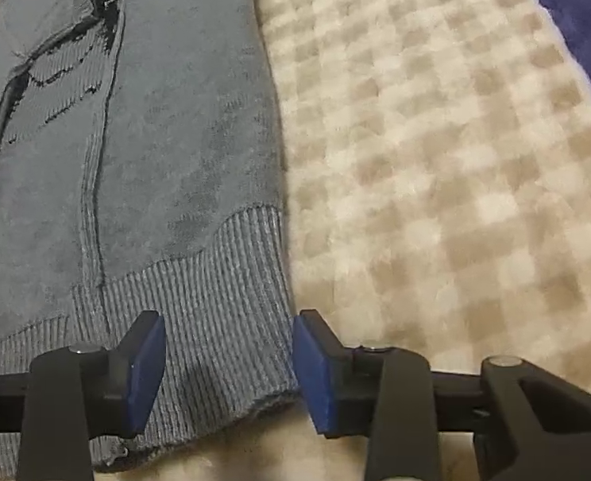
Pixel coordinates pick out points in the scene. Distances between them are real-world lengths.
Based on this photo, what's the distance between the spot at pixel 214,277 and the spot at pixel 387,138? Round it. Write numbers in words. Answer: Three inches
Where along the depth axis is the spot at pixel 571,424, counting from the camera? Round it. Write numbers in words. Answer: Three inches
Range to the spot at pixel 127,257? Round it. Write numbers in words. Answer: Eight inches
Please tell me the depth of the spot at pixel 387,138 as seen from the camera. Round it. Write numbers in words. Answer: Eight inches
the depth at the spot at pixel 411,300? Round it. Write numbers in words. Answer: Seven inches
